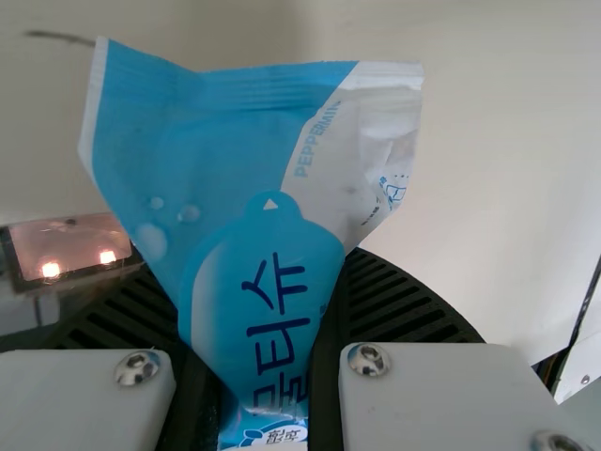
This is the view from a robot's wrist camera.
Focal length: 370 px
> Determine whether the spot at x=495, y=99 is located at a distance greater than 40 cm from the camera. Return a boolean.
False
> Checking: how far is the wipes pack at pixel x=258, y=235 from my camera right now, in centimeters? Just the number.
8.0
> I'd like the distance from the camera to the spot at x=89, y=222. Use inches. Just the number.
4.9
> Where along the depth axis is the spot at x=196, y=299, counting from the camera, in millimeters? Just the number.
78
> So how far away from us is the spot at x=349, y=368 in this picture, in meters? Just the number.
0.066
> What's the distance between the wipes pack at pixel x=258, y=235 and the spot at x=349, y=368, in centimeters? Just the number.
3.3
